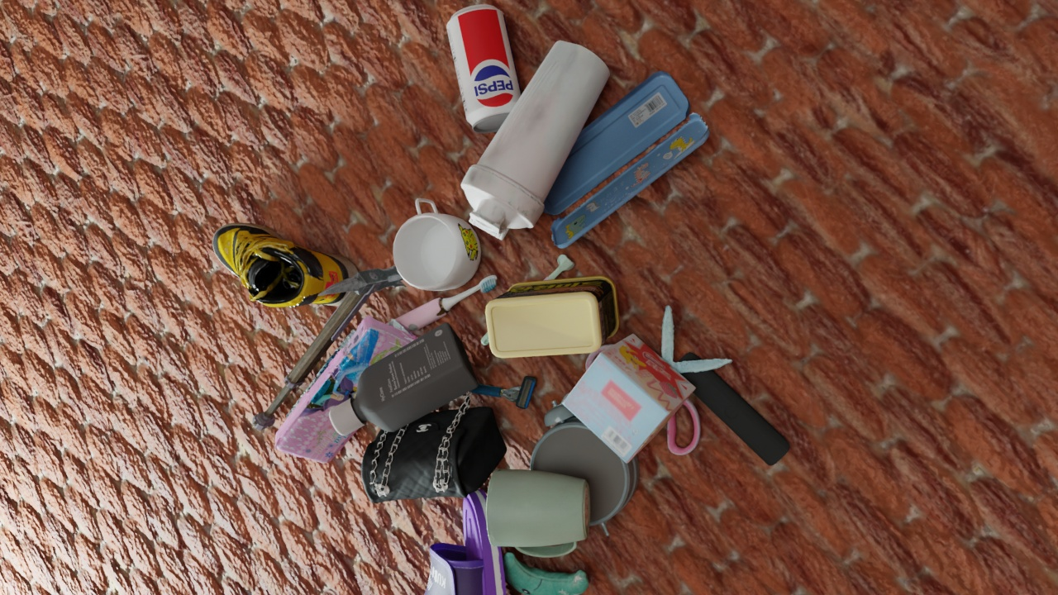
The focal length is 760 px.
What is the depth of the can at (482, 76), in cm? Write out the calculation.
Opposite edges: (469, 6), (496, 131)
Actual size across the view: about 15.0 cm
Apparent size = sqrt((496 - 469)^2 + (131 - 6)^2) = 128 px
Depth = focal length * actual size / apparent size = 760 * 15.0 / 128 = 89.1 cm
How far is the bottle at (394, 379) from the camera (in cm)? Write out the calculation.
Opposite edges: (331, 424), (466, 353)
Actual size across the view: about 18.1 cm
Apparent size = sqrt((466 - 331)^2 + (424 - 353)^2) = 153 px
Depth = focal length * actual size / apparent size = 760 * 18.1 / 153 = 89.9 cm
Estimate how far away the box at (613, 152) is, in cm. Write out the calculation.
Opposite edges: (546, 210), (688, 101)
Actual size across the view: about 20.1 cm
Apparent size = sqrt((688 - 546)^2 + (210 - 101)^2) = 179 px
Depth = focal length * actual size / apparent size = 760 * 20.1 / 179 = 85.3 cm
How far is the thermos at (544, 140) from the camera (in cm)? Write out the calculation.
Opposite edges: (589, 50), (481, 230)
Actual size across the view: about 23.3 cm
Apparent size = sqrt((589 - 481)^2 + (230 - 50)^2) = 210 px
Depth = focal length * actual size / apparent size = 760 * 23.3 / 210 = 84.3 cm
